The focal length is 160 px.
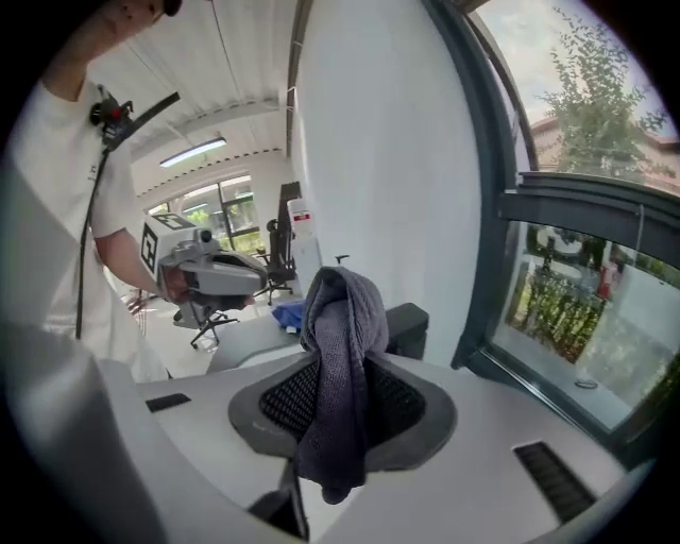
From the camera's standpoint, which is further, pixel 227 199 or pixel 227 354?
pixel 227 199

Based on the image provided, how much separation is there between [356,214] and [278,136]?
3.299m

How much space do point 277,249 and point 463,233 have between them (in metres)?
2.318

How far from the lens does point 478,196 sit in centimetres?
32.3

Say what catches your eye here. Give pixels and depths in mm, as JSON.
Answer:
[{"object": "cloth", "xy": [340, 319], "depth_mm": 108}, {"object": "faucet", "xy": [410, 325], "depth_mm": 162}]

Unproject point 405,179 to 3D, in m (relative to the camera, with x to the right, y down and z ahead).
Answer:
(0.138, -0.211, 0.313)

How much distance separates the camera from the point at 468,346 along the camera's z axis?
504mm

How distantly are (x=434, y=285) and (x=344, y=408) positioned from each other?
35.2 cm

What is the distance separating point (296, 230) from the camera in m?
1.834

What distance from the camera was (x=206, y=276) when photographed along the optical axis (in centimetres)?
14.6

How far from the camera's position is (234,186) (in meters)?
3.308

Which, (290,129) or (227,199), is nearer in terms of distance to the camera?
(290,129)

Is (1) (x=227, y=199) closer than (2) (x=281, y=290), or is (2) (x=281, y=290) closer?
(2) (x=281, y=290)

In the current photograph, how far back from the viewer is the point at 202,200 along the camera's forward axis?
10.466ft

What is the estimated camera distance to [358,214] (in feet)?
1.983

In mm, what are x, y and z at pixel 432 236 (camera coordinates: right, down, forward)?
(194, -82, 316)

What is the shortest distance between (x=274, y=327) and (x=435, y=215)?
540 millimetres

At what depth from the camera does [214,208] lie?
3378 millimetres
